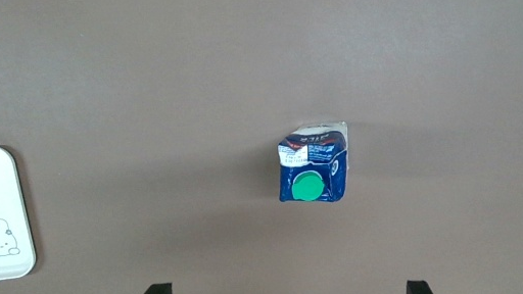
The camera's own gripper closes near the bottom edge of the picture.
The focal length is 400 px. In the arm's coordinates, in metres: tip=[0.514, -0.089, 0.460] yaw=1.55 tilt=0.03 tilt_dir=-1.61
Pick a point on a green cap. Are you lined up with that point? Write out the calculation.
Green cap: pixel (307, 186)
Where the gripper would land: (310, 172)
Error right in the image ~ -0.004 m
Error up in the image ~ -0.015 m
Image right, in the arm's axes = (cos(yaw), sin(yaw)) = (cos(1.55), sin(1.55)) = (0.021, 1.000)
Image up, in the arm's axes = (-sin(yaw), cos(yaw)) = (-1.000, 0.021)
Move = error right * image right + error up * image up = -0.004 * (0.021, 1.000) + (-0.015) * (-1.000, 0.021) = (0.015, -0.004) m
Goal = tip + move = (0.514, -0.089) + (0.015, -0.004) = (0.529, -0.093) m
Distance to move = sqrt(0.015**2 + (-0.004)**2) = 0.016 m
Lined up (within 0.02 m)? 0.016 < 0.02, so yes
